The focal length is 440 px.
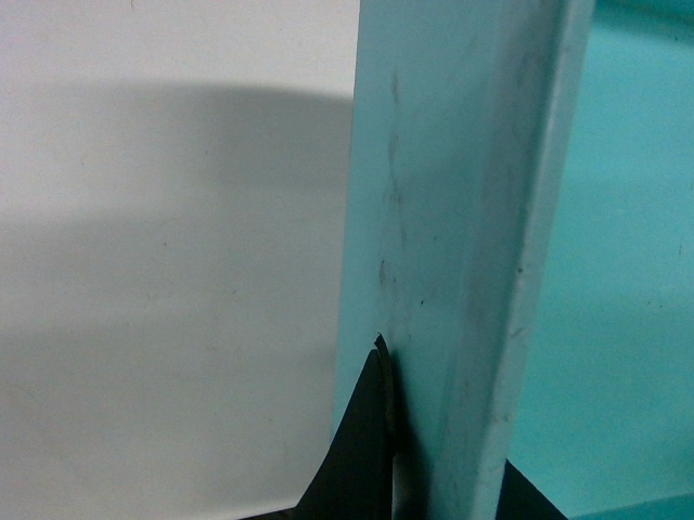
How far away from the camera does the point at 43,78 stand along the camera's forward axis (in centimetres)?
22.0

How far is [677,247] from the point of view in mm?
183

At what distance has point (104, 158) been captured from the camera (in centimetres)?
23.3

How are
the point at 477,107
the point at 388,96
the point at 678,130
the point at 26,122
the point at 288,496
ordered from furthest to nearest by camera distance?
the point at 288,496, the point at 26,122, the point at 678,130, the point at 388,96, the point at 477,107

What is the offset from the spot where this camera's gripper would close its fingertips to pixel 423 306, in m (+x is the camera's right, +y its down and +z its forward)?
(0.003, -0.017, -0.025)

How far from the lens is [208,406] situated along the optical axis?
269 mm

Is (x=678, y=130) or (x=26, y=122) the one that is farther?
(x=26, y=122)

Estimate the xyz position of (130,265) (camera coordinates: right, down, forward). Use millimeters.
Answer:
(-126, -3, 244)

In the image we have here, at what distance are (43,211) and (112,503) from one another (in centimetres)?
17.3

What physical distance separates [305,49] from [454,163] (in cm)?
22.2

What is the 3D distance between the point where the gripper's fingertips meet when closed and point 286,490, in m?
0.238

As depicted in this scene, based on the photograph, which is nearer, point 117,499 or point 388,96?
point 388,96

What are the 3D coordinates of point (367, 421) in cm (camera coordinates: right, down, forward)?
(0.2, 2.6, 7.6)

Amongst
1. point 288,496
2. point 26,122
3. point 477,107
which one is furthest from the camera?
point 288,496

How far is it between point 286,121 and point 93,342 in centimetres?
16.7

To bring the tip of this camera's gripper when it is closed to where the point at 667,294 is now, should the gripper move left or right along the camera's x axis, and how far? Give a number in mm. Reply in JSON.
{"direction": "right", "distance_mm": 123}

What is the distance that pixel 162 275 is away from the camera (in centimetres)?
25.0

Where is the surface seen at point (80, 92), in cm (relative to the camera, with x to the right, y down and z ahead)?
(-14.3, -9.2, 22.6)

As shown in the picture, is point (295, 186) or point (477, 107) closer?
point (477, 107)

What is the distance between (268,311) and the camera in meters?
0.271

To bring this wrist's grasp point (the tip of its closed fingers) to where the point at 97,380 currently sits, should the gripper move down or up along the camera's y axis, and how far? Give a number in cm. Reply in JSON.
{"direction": "down", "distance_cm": 4.1}

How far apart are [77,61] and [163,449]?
222mm

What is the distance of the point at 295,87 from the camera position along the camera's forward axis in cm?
25.3

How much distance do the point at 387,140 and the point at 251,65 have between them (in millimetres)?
186

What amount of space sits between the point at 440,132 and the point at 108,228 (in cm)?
22.5

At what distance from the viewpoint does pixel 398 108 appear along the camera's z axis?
8.8 centimetres

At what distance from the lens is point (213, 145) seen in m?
0.247
